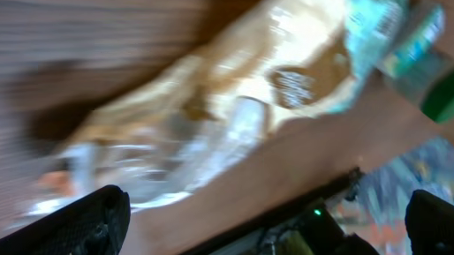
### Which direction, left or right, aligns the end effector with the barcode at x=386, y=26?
Right, judging by the image.

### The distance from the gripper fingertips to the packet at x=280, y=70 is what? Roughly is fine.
9 cm from the fingertips.

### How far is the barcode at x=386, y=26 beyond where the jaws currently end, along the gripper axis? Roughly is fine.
18 cm in the pointing direction.

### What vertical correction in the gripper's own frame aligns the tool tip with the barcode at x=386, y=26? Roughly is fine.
Move 2 cm up.

